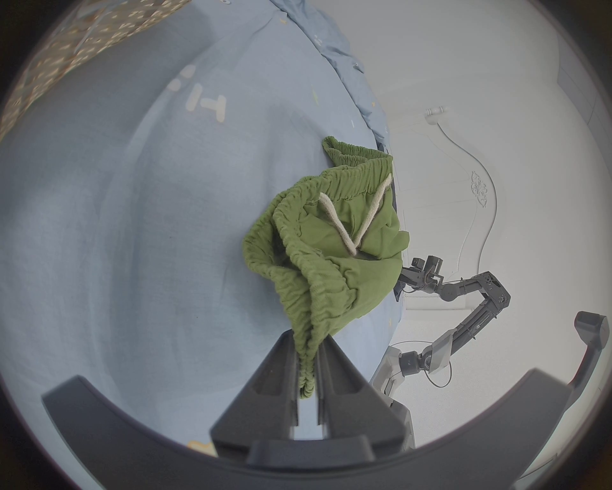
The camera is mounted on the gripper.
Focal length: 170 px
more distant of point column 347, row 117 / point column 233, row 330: point column 347, row 117
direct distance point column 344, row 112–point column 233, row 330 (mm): 478
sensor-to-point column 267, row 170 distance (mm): 127
